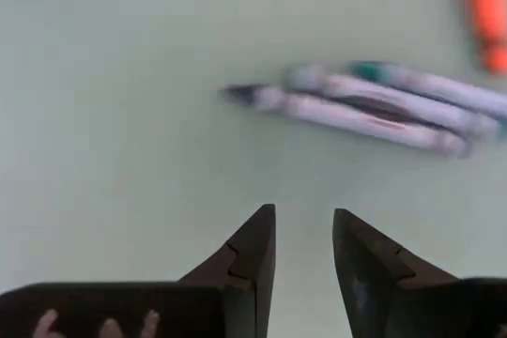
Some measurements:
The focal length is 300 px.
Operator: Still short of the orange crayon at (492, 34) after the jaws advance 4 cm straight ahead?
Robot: No
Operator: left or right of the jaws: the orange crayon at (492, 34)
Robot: Right
